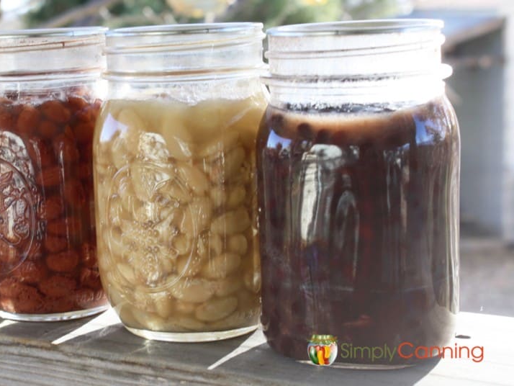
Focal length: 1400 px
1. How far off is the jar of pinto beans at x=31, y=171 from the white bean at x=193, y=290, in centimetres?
8.9 cm
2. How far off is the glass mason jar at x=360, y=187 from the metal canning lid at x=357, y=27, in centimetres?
6.0 cm
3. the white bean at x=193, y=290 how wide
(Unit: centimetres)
0.9 cm
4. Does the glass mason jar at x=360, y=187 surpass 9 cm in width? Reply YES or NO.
NO
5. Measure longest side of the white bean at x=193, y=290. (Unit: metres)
0.018 m
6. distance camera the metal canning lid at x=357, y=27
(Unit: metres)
0.520 m
